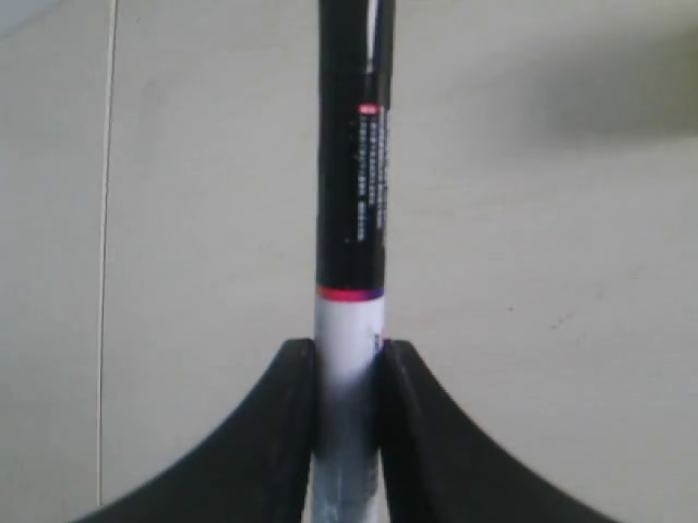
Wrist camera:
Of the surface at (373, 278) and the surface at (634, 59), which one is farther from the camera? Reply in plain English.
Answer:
Comparing how far the surface at (634, 59) and the surface at (373, 278) are from the camera, the farther is the surface at (634, 59).
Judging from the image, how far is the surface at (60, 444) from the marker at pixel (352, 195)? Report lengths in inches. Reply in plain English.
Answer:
Measured point to point, the surface at (60, 444) and the marker at pixel (352, 195) are 18in apart.
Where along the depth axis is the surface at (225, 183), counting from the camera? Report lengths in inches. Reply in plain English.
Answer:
The surface at (225, 183) lies at roughly 16in from the camera.
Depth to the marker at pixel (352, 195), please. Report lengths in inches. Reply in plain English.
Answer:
The distance between the lens and the marker at pixel (352, 195) is 4in.
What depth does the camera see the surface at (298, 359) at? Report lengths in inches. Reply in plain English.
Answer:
The surface at (298, 359) has a depth from the camera of 4in.
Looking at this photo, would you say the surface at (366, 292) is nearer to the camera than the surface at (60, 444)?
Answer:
yep
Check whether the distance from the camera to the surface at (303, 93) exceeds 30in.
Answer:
nope
